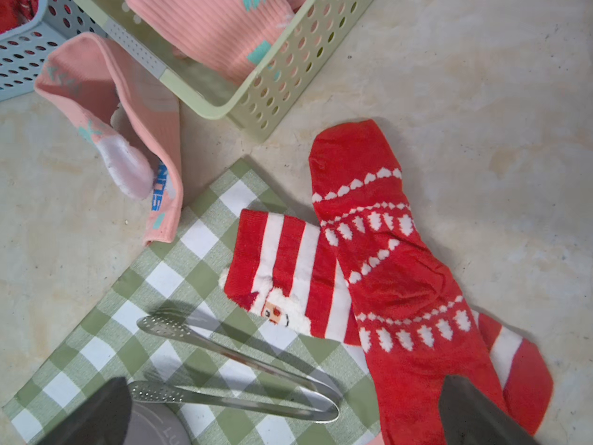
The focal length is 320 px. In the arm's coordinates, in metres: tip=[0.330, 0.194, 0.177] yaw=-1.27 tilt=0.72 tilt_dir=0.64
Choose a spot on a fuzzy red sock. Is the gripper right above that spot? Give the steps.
Fuzzy red sock: at (421, 336)
Going straight down, the gripper lands at: (344, 320)
Offset right in the picture ≈ 0.050 m
Offset up in the picture ≈ -0.006 m
Picture right, in the arm's axes = (cos(yaw), sin(yaw)) = (cos(-1.27), sin(-1.27)) = (0.296, -0.955)
Picture up, in the arm's axes = (-sin(yaw), cos(yaw)) = (0.955, 0.296)
Move = offset right * picture right + offset up * picture up = 0.050 * (0.296, -0.955) + (-0.006) * (0.955, 0.296) = (0.009, -0.050) m
Goal = tip + move = (0.330, 0.194) + (0.009, -0.050) = (0.339, 0.144) m
Distance to move = sqrt(0.009^2 + (-0.050)^2) = 0.051 m
Lined up (within 0.02 m)? 0.051 >= 0.02, so no
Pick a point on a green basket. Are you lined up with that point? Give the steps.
Green basket: at (257, 104)
Going straight down, the gripper lands at: (344, 320)
Offset right in the picture ≈ -0.056 m
Offset up in the picture ≈ 0.146 m
Picture right, in the arm's axes = (cos(yaw), sin(yaw)) = (cos(-1.27), sin(-1.27)) = (0.296, -0.955)
Picture up, in the arm's axes = (-sin(yaw), cos(yaw)) = (0.955, 0.296)
Move = offset right * picture right + offset up * picture up = -0.056 * (0.296, -0.955) + 0.146 * (0.955, 0.296) = (0.123, 0.097) m
Goal = tip + move = (0.330, 0.194) + (0.123, 0.097) = (0.453, 0.291) m
Distance to move = sqrt(0.123^2 + 0.097^2) = 0.157 m
Lined up (within 0.02 m)? 0.157 >= 0.02, so no
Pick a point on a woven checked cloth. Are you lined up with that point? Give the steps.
Woven checked cloth: at (169, 279)
Going straight down, the gripper lands at: (344, 320)
Offset right in the picture ≈ -0.152 m
Offset up in the picture ≈ 0.025 m
Picture right, in the arm's axes = (cos(yaw), sin(yaw)) = (cos(-1.27), sin(-1.27)) = (0.296, -0.955)
Picture up, in the arm's axes = (-sin(yaw), cos(yaw)) = (0.955, 0.296)
Move = offset right * picture right + offset up * picture up = -0.152 * (0.296, -0.955) + 0.025 * (0.955, 0.296) = (-0.021, 0.153) m
Goal = tip + move = (0.330, 0.194) + (-0.021, 0.153) = (0.309, 0.347) m
Distance to move = sqrt((-0.021)^2 + 0.153^2) = 0.154 m
Lined up (within 0.02 m)? 0.154 >= 0.02, so no
